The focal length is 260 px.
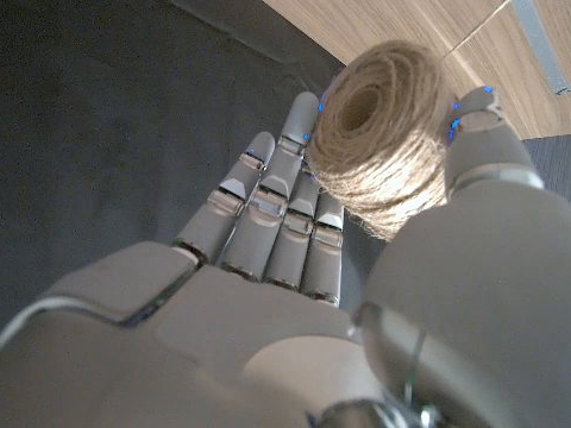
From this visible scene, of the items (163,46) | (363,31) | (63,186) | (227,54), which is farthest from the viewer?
(363,31)

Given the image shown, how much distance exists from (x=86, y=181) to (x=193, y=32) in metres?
0.22

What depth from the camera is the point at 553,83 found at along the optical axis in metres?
0.45

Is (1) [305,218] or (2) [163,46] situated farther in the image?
(2) [163,46]

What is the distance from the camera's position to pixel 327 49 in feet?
1.60

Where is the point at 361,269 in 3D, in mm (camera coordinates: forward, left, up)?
(542, -158, -107)

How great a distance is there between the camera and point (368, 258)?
551 mm

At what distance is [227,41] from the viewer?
38.4 centimetres

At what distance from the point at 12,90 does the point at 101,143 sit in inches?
3.22

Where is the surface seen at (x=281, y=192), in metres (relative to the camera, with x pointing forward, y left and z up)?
(0.118, 0.002, 0.009)

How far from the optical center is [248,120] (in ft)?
1.33

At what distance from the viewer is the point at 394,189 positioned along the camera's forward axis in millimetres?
104

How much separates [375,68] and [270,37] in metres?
0.37

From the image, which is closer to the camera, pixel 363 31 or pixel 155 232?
pixel 155 232

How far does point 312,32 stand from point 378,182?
1.477ft

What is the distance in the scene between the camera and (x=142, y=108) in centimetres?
33.7

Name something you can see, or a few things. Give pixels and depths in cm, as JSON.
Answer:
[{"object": "ball", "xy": [378, 136], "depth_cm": 10.0}]

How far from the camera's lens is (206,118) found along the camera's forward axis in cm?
37.4
